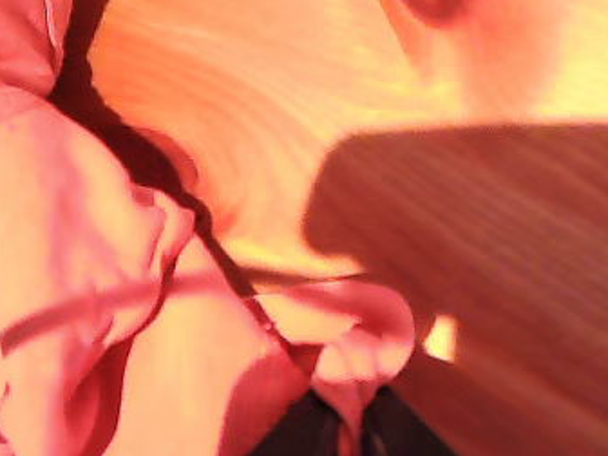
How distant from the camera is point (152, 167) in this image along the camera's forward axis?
189 millimetres

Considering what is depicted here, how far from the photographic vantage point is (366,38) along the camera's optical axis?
0.17m

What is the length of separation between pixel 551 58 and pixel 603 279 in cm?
4.4

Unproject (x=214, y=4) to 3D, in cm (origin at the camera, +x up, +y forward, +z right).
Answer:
(5.1, 18.8, -2.0)

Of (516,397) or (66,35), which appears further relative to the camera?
(66,35)

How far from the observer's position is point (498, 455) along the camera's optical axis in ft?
0.50

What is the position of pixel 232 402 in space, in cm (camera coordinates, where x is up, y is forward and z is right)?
(-3.1, 14.6, -1.3)

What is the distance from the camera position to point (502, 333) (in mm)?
156

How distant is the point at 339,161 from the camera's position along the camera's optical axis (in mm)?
172

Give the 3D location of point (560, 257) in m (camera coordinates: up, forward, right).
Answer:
(-0.006, 0.153, 0.048)

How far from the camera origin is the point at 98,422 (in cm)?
16.2

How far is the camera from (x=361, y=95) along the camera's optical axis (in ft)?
0.56

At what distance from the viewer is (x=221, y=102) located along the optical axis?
0.604ft

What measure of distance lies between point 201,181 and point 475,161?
6.1 centimetres

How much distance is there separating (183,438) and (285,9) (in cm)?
9.3

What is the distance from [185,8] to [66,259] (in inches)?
2.68

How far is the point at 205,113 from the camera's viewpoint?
0.608 feet

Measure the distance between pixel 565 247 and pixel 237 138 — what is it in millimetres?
74

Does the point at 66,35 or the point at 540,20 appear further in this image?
the point at 66,35
